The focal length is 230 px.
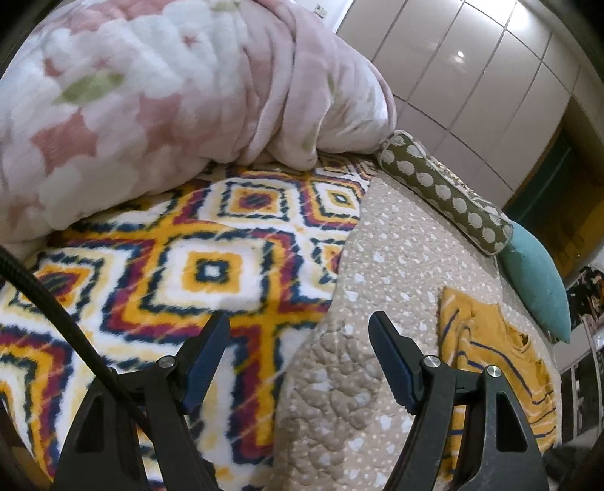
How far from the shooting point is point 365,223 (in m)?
0.31

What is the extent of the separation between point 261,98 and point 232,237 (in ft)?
0.51

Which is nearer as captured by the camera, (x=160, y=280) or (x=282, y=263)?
(x=160, y=280)

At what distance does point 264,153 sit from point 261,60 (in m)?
0.15

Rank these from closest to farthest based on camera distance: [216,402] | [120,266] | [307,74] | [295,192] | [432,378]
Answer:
[432,378], [216,402], [120,266], [307,74], [295,192]

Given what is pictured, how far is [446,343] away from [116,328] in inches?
12.06

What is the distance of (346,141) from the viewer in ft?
1.22

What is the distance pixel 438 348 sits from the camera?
0.21m

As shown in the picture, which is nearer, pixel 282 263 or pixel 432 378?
pixel 432 378

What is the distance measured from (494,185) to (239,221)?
2271 mm

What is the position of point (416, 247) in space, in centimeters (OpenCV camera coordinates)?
(18.5, -0.9, 33.6)

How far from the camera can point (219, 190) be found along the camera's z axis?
252 millimetres

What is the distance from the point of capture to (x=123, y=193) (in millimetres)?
161

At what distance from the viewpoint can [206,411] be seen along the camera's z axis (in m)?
0.11

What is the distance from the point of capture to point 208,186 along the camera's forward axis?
0.25m

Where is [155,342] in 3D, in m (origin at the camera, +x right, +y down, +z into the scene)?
(-0.098, 0.060, 0.127)

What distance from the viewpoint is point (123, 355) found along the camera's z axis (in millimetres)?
109

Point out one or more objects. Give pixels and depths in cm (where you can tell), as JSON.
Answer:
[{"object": "bright diamond-patterned blanket", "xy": [189, 264], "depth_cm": 17.8}, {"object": "teal cushion", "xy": [540, 283]}, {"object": "pink floral duvet", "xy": [159, 98], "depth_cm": 12.2}, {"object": "olive dotted bolster", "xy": [446, 193], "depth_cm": 44.3}]
